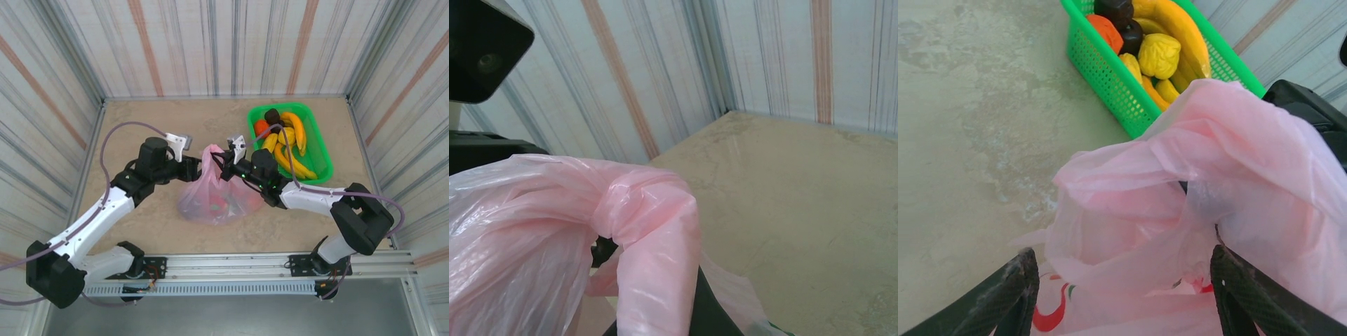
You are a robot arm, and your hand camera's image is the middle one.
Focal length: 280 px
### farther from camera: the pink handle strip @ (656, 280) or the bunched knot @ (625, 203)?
The bunched knot

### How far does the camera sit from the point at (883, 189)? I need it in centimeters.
Approx. 36.8 cm

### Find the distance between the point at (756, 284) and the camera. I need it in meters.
Approx. 0.316 m

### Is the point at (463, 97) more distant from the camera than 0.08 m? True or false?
True

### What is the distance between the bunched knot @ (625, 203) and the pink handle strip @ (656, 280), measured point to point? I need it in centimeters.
Approx. 3.1 cm

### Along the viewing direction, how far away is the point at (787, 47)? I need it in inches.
Approx. 22.3 in

